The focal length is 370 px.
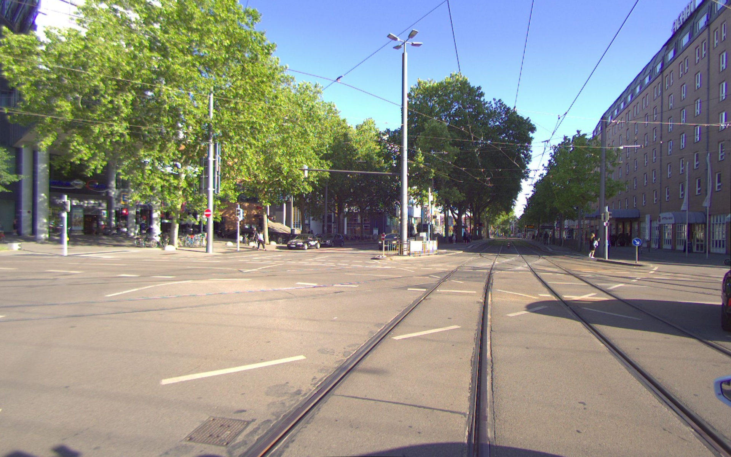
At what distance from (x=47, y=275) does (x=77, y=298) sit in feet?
18.8

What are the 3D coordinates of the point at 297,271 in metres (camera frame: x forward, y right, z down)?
(14.64, -2.77, 1.52)

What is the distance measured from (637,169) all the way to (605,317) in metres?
62.4

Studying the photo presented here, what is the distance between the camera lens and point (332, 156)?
44818 mm

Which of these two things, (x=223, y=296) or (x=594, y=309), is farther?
(x=223, y=296)

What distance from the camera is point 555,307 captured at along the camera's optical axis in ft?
25.9

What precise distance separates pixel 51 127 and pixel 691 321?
32.9 metres

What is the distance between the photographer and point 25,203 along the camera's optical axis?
127 feet

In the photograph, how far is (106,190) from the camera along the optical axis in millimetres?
46991

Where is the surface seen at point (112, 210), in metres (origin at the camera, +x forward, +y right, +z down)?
(51.20, -34.91, -2.76)

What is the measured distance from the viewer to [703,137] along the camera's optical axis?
38.4 m

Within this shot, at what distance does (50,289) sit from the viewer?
9627 millimetres

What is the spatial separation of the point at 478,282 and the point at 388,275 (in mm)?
3120

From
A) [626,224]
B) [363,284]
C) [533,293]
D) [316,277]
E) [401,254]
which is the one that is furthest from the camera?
[626,224]

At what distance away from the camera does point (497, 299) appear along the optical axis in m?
8.85

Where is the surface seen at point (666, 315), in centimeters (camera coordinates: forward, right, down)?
(728, 578, 157)

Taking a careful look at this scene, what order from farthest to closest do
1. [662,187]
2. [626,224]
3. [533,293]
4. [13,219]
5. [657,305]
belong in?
[626,224] → [662,187] → [13,219] → [533,293] → [657,305]

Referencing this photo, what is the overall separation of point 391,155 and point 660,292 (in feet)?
121

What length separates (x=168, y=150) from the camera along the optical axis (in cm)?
3087

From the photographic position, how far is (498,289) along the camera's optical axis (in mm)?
10345

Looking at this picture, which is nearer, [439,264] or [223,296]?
[223,296]

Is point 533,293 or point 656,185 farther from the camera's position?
point 656,185

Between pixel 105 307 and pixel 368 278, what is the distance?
24.4 feet
